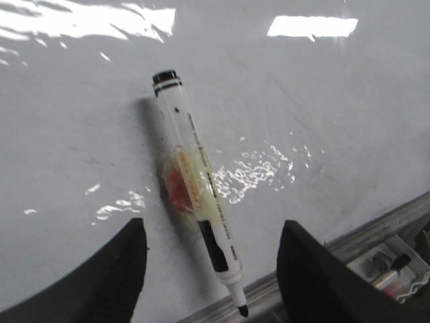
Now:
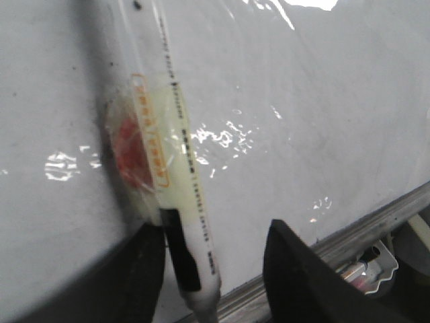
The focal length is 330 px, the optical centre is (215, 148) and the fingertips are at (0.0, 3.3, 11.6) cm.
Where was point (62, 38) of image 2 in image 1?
[135, 129]
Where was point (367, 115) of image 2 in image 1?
[357, 142]
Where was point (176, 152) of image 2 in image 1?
[204, 186]
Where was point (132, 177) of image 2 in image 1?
[180, 204]
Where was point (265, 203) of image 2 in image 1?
[276, 217]
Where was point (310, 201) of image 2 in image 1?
[313, 213]
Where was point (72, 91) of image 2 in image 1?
[141, 158]
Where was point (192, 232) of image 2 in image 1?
[219, 233]
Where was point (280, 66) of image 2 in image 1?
[275, 118]
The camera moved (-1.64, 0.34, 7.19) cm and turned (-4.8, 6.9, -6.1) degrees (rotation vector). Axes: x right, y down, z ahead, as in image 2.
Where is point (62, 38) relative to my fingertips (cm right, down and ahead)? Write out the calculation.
Match in image 1: (135, 129)
Lens distortion: small
Corrected for the turn = (135, 129) rotated by (4.8, -6.9, 6.1) degrees = (95, 89)
Disparity in y = 89 - 38 = 51 px
Pixels from centre = 89 - 148 = -59 px
Depth = (focal length × move down - pixels from centre × move ahead) / disparity = (330 × 0.34 - (-59) × 7.19) / 51 = (112.2 - (-424.21)) / 51 = 536.41 / 51 = 10.5 cm
Right of the camera = (x - centre x) × depth / focal length = (62 - 215) × 10.5 / 330 = -4.9 cm
Down from the camera = (y - centre y) × depth / focal length = (38 - 148) × 10.5 / 330 = -3.5 cm
From the fingertips = (right, down, depth) - fingertips = (-4.9, -3.5, 10.5) - (0.0, 3.3, 11.6) = (-4.9, -6.8, -1.1) cm
Is that point where the fingertips would close? no
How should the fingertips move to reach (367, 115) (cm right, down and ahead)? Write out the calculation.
Match in image 1: (357, 142)
Lens distortion: small
Corrected for the turn = (357, 142) rotated by (4.8, -6.9, 6.1) degrees = (314, 128)
Disparity in x = 314 - 367 = -53 px
Pixels from centre = 314 - 215 = 99 px
Depth = (focal length × move right - pixels from centre × move ahead) / disparity = (330 × (-1.64) - 99 × 7.19) / (-53) = (-541.2 - 711.81) / (-53) = -1253.01 / (-53) = 23.6 cm
Right of the camera ≈ 10.7 cm
Down from the camera ≈ -2.3 cm
From the fingertips = (right, down, depth) - fingertips = (10.7, -2.3, 23.6) - (0.0, 3.3, 11.6) = (10.7, -5.6, 12.0) cm
Is that point where the fingertips would close? no
